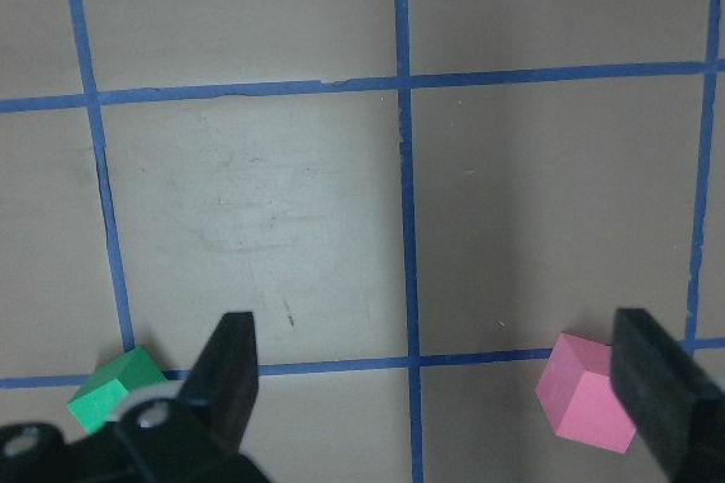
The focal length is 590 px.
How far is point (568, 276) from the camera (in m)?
0.50
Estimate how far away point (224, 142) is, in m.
0.46
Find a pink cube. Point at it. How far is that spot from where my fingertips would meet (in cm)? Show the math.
Where the fingertips would meet: pixel (432, 321), depth ≈ 15.9 cm
Pink cube: pixel (586, 392), depth ≈ 45.4 cm
Ahead = object depth − fingertip depth = 45.4 − 15.9 = 29.5 cm
Right of the fingertips ≈ 13.9 cm
Down from the fingertips ≈ 12.6 cm
Straight-line distance = √(ahead² + right² + down²) = √(29.5² + 13.9² + 12.6²) = 35.0 cm
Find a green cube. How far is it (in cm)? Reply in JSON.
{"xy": [117, 386], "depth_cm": 45.5}
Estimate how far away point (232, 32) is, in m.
0.45
